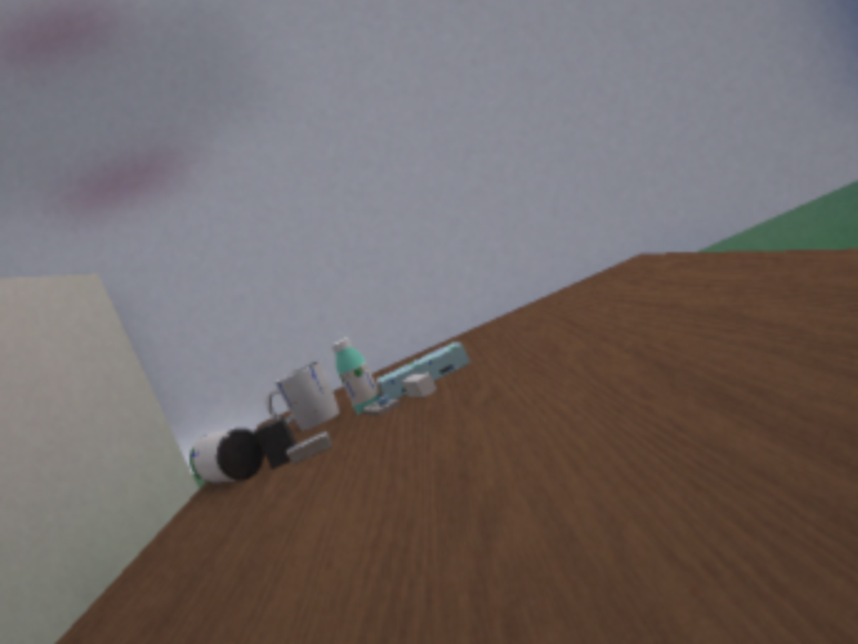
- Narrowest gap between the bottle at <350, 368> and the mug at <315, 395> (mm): 62
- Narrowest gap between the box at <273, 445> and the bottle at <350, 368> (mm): 134
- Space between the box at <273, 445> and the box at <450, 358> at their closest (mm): 162
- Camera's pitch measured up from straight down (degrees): 85
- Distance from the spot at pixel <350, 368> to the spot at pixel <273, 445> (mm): 183
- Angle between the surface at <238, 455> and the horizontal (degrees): 90
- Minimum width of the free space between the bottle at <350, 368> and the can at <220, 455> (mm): 163
